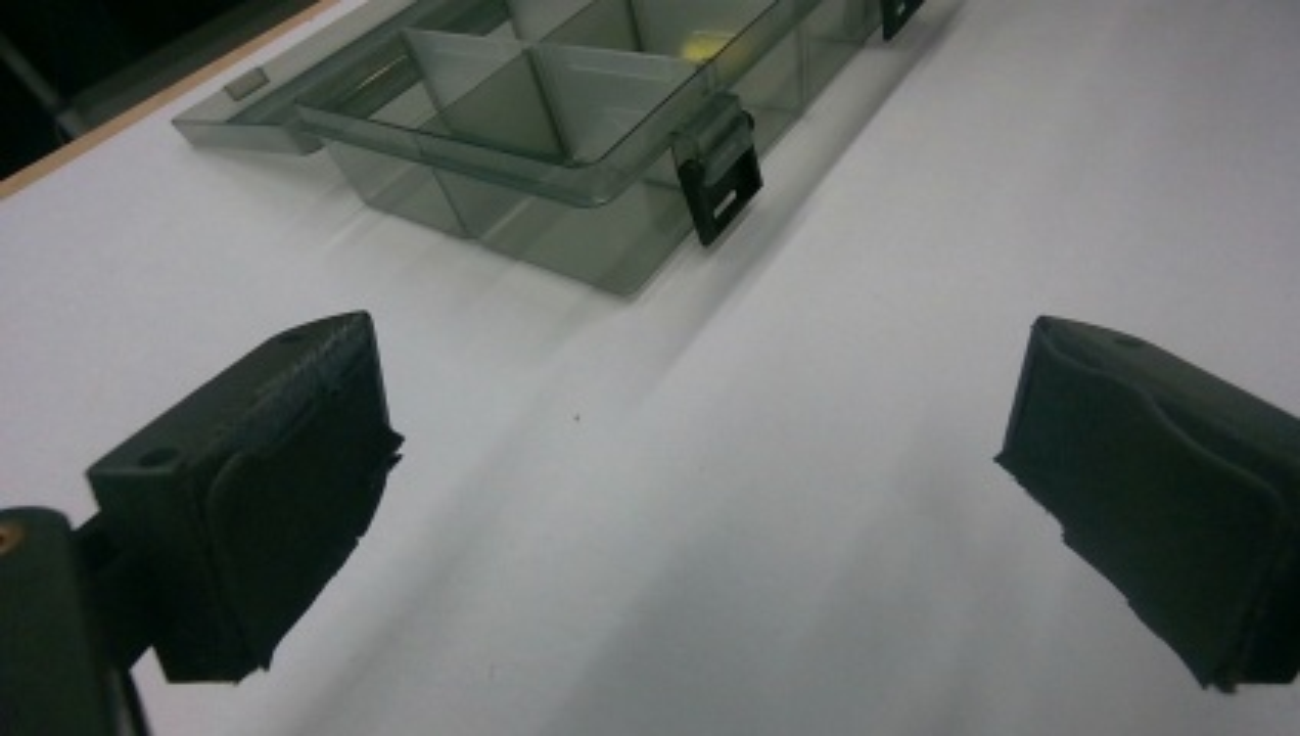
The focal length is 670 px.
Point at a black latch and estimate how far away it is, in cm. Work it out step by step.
Location: (715, 154)
Endpoints: (708, 104), (727, 225)
Apparent size = sqrt((727 - 708)^2 + (225 - 104)^2) = 122 px
Real size ≈ 3.2 cm
Distance from the camera = focal length * real size / apparent size = 670 * 3.2 / 122 = 17.6 cm
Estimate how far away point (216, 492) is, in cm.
6.1
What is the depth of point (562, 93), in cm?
20.3
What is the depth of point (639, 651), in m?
0.118
